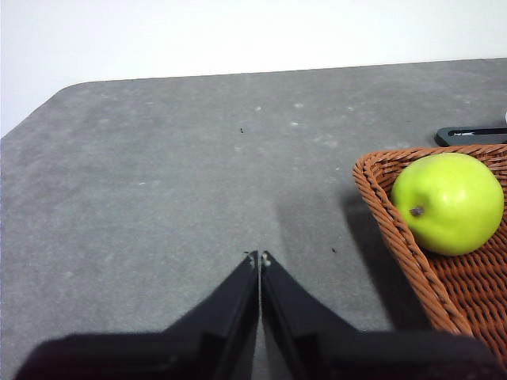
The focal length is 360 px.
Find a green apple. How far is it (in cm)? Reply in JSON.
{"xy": [447, 203], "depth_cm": 23.0}
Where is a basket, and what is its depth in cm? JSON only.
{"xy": [396, 229], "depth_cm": 22.2}
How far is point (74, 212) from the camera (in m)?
0.351
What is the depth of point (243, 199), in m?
0.361
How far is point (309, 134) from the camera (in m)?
0.476
